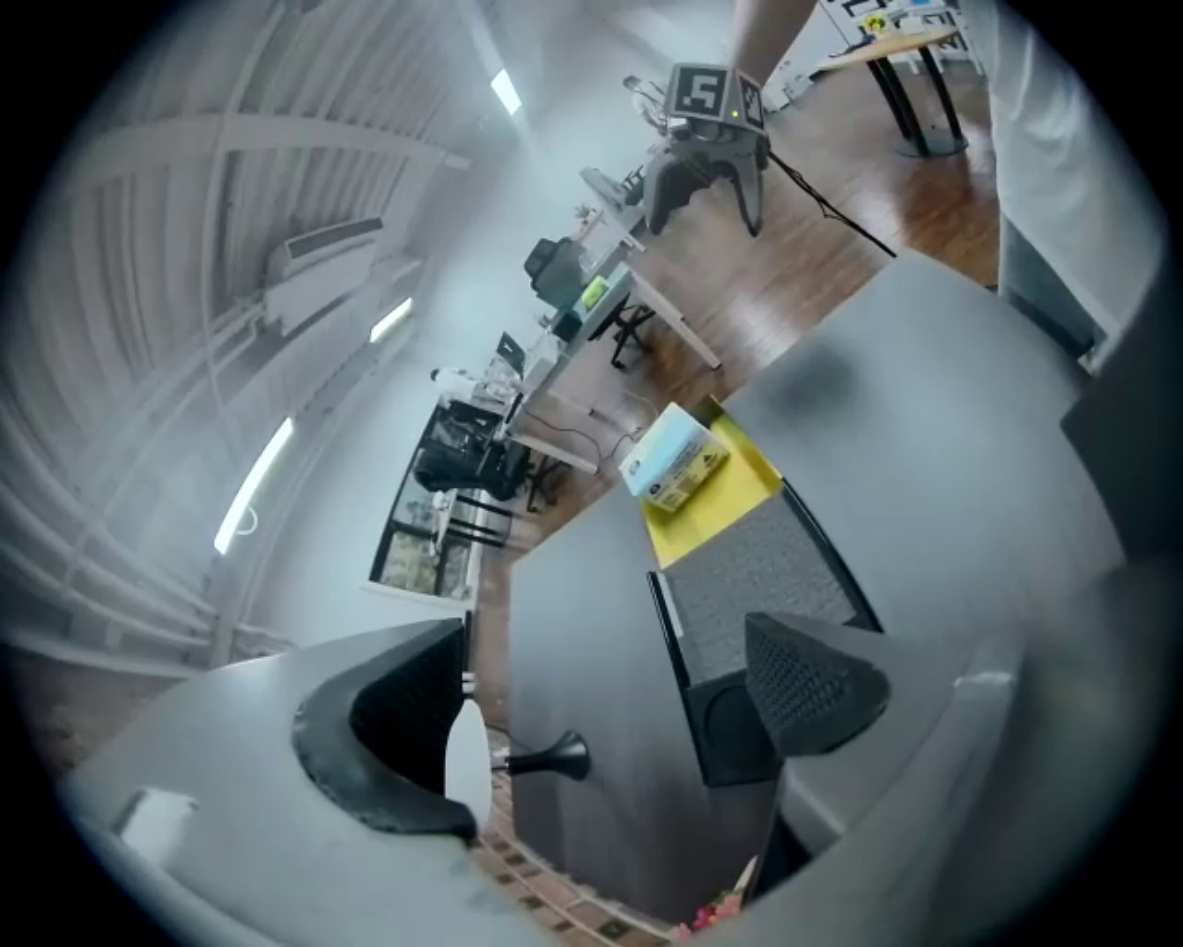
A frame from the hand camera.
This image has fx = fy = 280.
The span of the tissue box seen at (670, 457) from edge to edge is 12.7 centimetres.
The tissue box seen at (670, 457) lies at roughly 35.5 centimetres from the camera.
